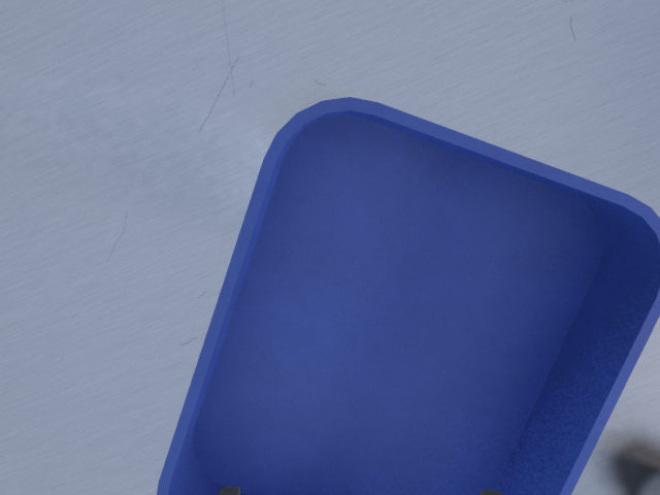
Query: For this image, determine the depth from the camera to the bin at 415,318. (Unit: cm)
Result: 33.3 centimeters
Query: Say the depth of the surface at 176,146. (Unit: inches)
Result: 12.3 inches
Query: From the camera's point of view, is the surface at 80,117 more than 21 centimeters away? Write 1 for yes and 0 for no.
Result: 1
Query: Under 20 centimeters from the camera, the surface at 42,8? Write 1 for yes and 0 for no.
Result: 0
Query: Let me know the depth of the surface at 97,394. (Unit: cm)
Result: 34.4 centimeters
